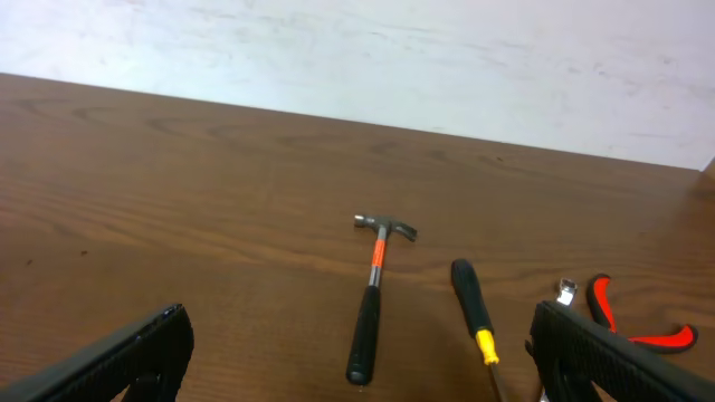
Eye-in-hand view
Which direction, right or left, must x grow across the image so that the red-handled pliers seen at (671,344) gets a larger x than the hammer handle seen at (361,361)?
right
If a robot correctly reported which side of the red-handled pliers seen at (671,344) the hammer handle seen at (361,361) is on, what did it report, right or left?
left
